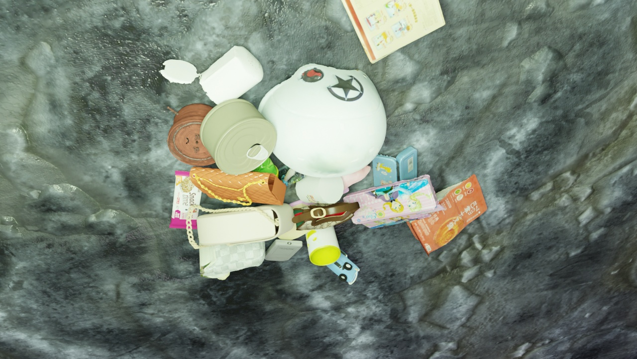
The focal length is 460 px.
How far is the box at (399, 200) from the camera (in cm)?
115.0
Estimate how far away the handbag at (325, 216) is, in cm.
107.1
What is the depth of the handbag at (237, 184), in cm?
94.8
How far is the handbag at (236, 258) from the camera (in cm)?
119.8
